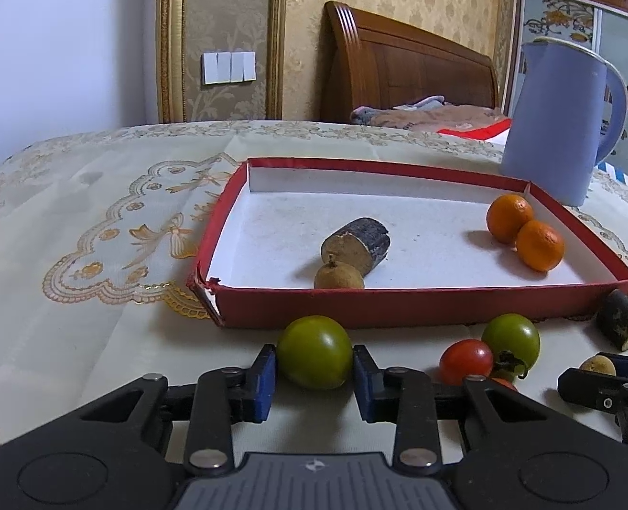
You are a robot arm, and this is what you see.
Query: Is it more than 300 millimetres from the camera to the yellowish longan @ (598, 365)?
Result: no
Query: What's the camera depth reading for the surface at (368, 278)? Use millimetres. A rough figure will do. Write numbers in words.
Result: two hundred forty millimetres
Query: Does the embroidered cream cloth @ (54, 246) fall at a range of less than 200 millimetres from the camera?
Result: no
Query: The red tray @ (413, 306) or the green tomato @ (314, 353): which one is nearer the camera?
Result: the green tomato
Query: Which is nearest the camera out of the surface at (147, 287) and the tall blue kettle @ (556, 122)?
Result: the surface at (147, 287)
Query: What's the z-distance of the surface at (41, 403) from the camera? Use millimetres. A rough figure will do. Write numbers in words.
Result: one hundred thirty millimetres
